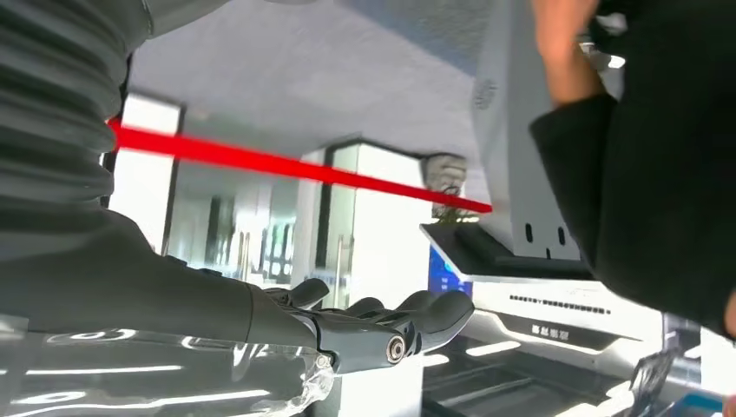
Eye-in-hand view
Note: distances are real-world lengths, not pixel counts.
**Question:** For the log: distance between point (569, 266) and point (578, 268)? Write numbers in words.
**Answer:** two centimetres

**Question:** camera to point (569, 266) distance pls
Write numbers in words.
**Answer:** eighty-six centimetres

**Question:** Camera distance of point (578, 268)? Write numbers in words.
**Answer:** eighty-six centimetres

